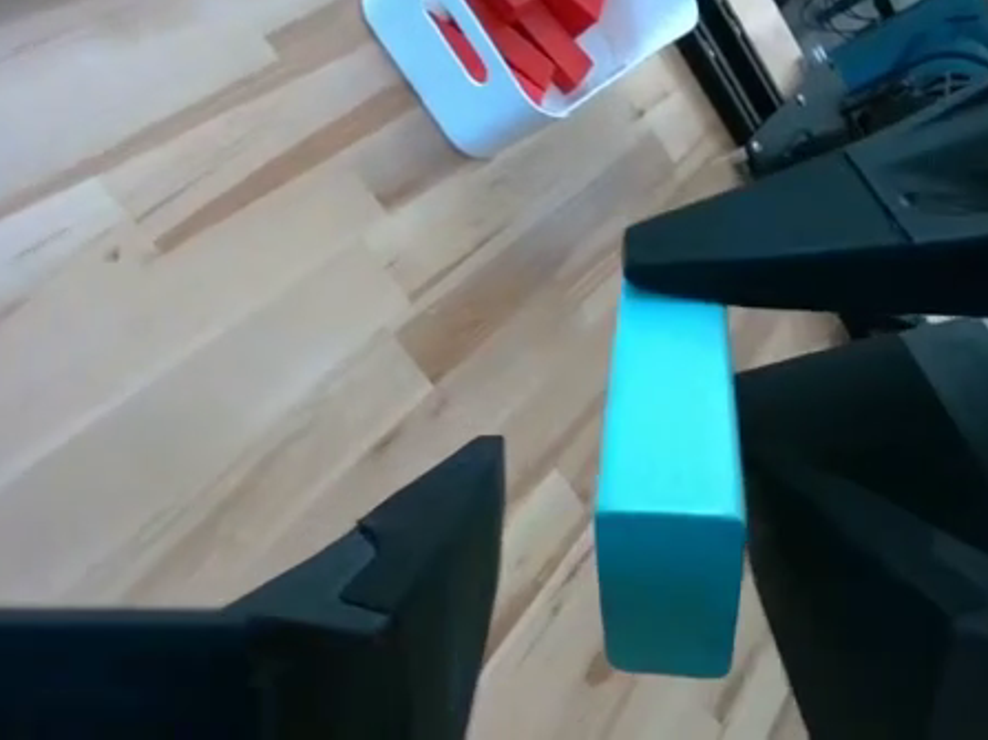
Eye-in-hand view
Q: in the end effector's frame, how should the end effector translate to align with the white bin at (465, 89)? Slide 70 millimeters to the left and 56 millimeters up.
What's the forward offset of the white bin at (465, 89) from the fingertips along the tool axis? Around 336 millimeters to go.
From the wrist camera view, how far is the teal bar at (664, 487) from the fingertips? Estimated at 37 millimeters.
